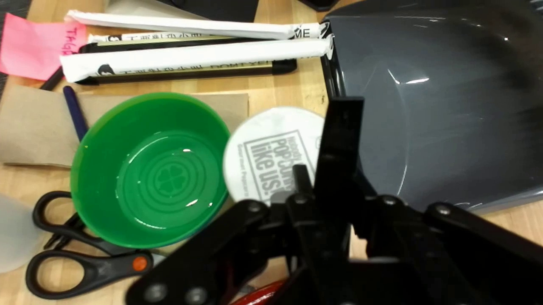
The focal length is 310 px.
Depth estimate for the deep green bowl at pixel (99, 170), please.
Depth: 24.8 centimetres.

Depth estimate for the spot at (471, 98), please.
Depth: 29.7 centimetres.

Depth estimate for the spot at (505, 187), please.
Depth: 26.5 centimetres.

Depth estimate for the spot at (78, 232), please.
Depth: 25.0 centimetres.

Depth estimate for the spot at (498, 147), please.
Depth: 27.9 centimetres.

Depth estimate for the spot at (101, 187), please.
Depth: 24.7 centimetres.

